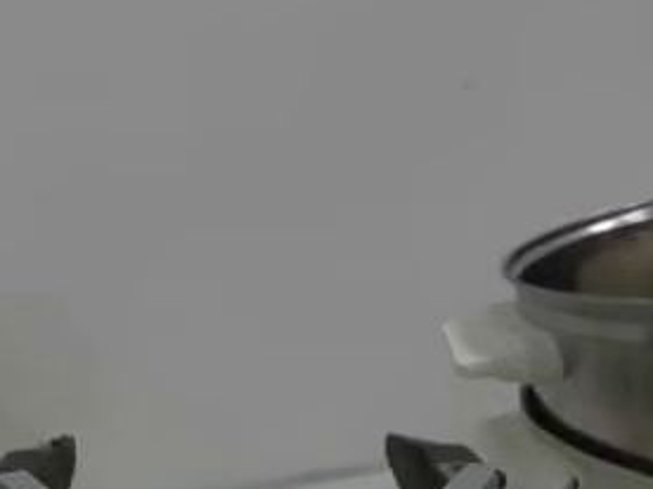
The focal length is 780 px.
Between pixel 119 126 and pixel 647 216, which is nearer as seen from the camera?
pixel 647 216

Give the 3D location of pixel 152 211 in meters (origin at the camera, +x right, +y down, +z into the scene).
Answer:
(-0.160, -0.030, 0.696)

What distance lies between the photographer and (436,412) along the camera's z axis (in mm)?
737

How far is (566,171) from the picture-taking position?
0.717 meters

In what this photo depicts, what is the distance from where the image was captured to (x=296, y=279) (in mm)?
712

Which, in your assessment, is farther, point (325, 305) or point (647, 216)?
point (325, 305)

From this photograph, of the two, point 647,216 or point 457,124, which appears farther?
point 457,124

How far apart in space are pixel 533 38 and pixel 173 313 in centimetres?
39.3

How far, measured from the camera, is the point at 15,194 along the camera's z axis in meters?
0.686

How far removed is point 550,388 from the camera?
38.0cm

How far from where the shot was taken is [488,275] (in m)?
0.724

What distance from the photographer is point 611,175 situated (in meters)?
0.720

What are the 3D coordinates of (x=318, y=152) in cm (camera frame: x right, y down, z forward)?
(-1.0, -8.1, 70.1)

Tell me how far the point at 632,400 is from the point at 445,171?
40.4cm

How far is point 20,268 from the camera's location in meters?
0.693

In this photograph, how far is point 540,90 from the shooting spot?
0.708m

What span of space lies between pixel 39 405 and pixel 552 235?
1.601ft

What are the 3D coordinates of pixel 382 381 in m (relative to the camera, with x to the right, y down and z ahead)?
(0.048, 0.126, 0.730)

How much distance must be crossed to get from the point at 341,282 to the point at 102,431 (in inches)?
10.53

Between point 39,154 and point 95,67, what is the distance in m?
0.095

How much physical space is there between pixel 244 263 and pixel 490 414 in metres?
0.265
